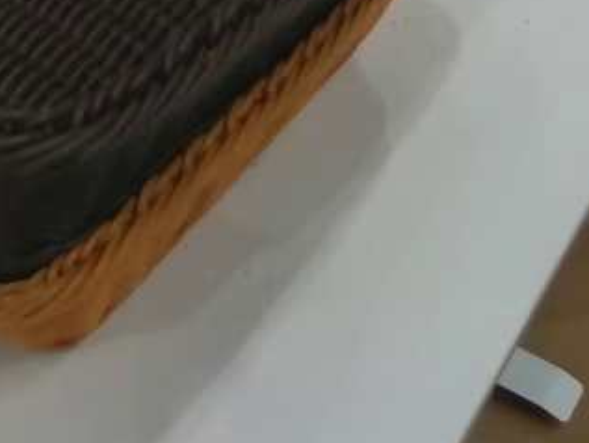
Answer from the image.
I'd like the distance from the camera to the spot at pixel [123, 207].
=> About 39.7 cm.
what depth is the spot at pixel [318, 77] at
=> About 47.8 cm.
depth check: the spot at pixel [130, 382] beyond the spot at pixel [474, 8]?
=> No.
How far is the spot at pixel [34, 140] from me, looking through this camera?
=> About 30.8 cm.
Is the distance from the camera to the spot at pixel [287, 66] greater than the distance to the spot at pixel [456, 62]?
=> No.
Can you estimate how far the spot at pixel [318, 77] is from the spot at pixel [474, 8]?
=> About 15.0 cm.
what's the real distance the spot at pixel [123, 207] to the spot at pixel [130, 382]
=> About 9.1 cm.
